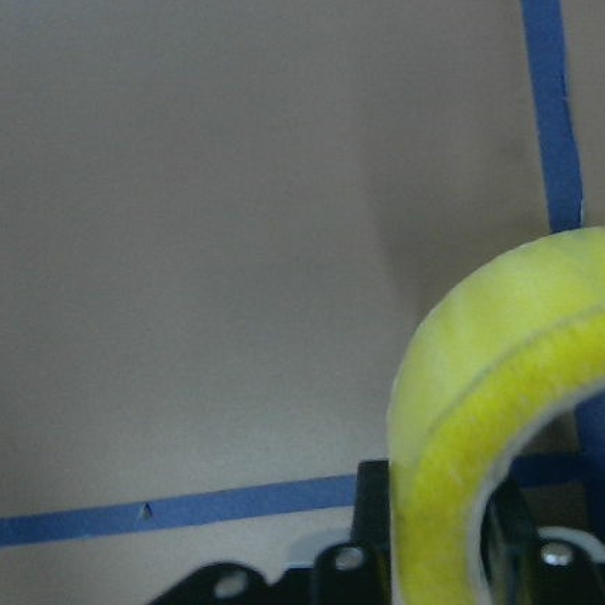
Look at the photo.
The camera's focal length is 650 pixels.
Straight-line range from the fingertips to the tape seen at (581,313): 6.4 cm.
